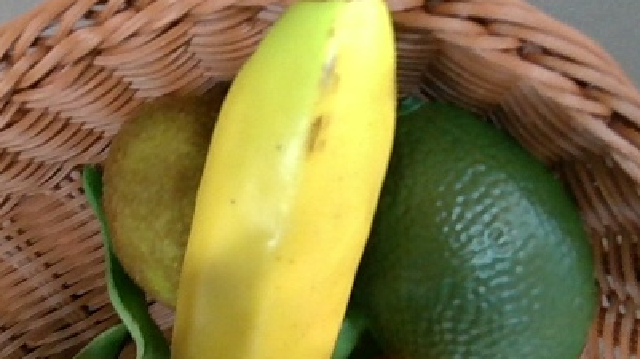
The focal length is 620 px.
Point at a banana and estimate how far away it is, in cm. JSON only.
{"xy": [302, 138], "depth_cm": 13.2}
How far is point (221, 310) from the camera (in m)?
0.142
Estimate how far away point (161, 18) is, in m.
0.148
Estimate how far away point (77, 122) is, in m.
0.187
